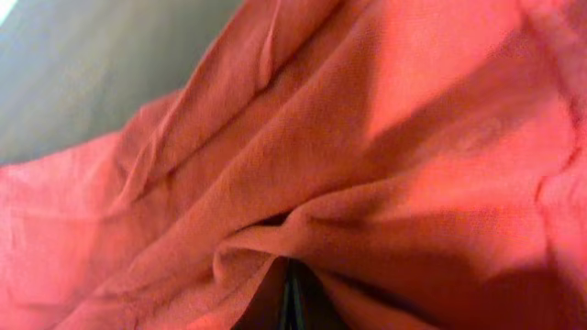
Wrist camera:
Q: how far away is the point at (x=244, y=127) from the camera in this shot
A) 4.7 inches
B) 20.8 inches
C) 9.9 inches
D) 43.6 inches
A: A)
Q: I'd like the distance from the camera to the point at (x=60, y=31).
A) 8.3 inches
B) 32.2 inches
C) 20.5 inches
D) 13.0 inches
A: A)
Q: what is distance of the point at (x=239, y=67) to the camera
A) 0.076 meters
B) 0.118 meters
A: B)
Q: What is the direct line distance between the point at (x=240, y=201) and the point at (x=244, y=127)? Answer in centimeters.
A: 3.0 centimeters
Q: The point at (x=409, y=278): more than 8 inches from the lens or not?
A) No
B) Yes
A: A)
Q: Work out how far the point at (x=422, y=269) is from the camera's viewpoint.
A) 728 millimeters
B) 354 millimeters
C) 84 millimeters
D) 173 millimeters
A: C)
